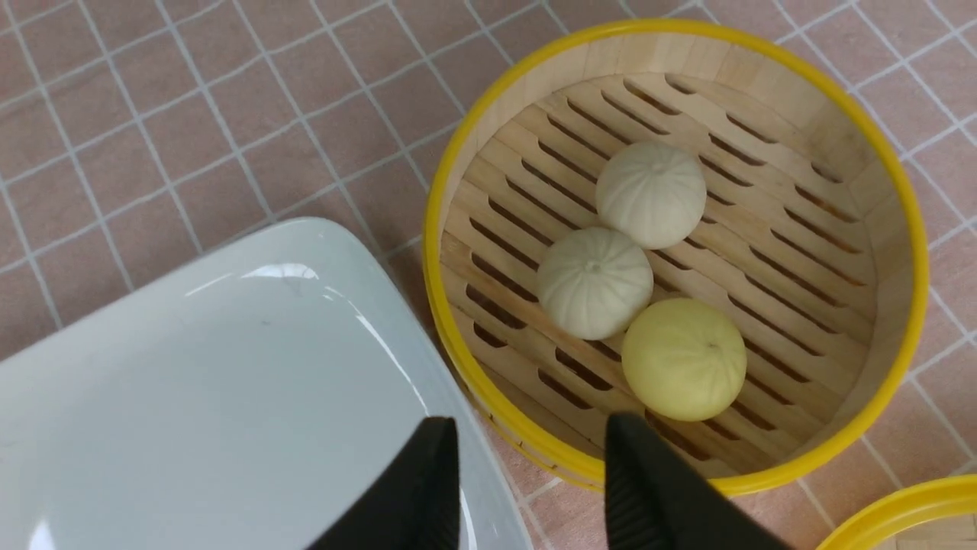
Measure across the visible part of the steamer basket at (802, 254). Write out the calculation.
Actual span: about 22.2 cm
Opposite edges: (424, 246), (926, 266)
Span in the image = sqrt((926 - 424)^2 + (266 - 246)^2) = 502 px
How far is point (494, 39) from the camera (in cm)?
42.2
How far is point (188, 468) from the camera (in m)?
0.338
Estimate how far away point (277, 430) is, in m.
0.344
